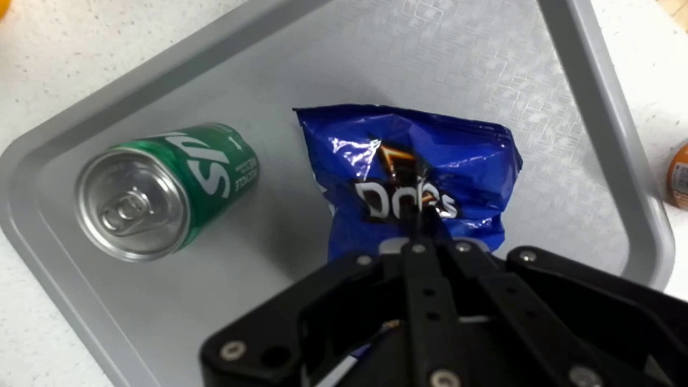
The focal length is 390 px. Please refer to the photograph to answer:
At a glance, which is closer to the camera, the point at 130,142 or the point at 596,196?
the point at 130,142

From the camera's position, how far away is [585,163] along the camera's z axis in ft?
0.87

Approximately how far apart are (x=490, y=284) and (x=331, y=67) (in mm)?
196

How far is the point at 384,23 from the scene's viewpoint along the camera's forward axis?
0.25m

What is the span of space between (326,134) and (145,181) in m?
0.08

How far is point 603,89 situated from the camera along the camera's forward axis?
252 millimetres

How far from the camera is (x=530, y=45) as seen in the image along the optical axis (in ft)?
0.82

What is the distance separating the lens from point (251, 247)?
0.956 feet

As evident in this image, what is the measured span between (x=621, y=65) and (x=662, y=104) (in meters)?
0.04

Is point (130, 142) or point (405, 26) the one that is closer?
point (130, 142)

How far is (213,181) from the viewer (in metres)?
0.20

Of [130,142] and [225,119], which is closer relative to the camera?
[130,142]

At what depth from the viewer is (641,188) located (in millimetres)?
265

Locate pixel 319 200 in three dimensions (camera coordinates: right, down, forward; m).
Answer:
(-0.019, 0.005, 0.280)

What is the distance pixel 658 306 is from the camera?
0.10 m

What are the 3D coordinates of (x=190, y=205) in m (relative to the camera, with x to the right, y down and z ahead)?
(-0.070, 0.005, 0.177)

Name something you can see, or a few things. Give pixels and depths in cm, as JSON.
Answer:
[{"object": "green soda can", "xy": [215, 162], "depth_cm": 20.6}, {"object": "bag", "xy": [461, 156], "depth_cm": 16.0}]

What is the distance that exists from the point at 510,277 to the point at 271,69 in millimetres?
210
